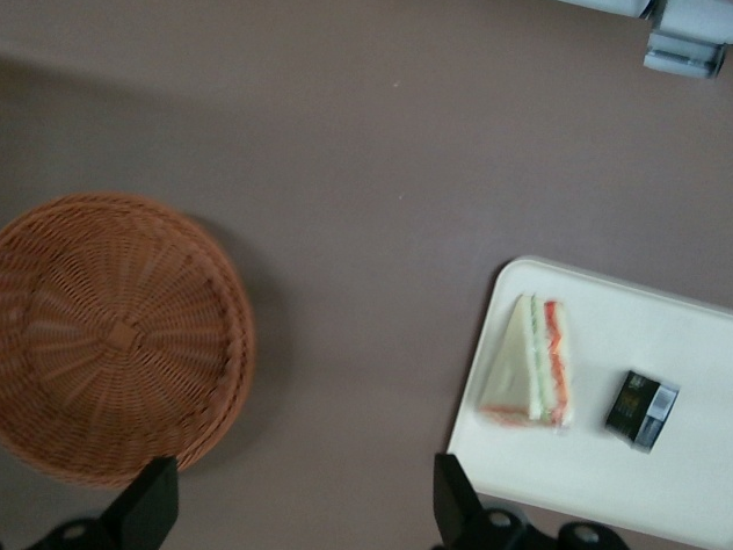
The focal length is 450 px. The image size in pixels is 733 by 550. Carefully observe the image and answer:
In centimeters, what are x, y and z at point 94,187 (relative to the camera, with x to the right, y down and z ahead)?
(-29.3, -9.4, 48.5)

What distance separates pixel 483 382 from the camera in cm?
50.3

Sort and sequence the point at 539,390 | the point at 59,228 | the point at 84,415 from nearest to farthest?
the point at 539,390 → the point at 59,228 → the point at 84,415

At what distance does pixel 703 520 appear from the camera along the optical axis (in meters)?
0.513

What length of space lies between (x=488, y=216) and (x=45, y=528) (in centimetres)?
60.5

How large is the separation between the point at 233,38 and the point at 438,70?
22.2 cm

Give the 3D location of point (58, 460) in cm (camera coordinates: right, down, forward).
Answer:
(-31.0, 18.7, 45.1)

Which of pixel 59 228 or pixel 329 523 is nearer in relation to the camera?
pixel 59 228

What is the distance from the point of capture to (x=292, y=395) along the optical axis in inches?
19.68

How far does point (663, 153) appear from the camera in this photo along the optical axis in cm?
49.4

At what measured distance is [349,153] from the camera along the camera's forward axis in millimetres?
489

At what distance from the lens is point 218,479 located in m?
0.503

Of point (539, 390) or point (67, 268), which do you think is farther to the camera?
point (67, 268)

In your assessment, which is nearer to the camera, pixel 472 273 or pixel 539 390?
pixel 539 390

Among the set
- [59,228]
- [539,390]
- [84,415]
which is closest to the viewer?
[539,390]

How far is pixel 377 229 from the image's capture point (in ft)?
1.619

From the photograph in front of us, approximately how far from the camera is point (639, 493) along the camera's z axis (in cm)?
51.1

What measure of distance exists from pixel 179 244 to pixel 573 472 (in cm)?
50.4

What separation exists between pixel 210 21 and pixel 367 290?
13.08 inches

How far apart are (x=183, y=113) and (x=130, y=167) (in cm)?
8.2

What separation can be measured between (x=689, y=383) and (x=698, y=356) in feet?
0.106

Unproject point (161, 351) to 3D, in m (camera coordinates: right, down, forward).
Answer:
(-0.219, 0.081, 0.480)

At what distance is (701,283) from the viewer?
1.648ft
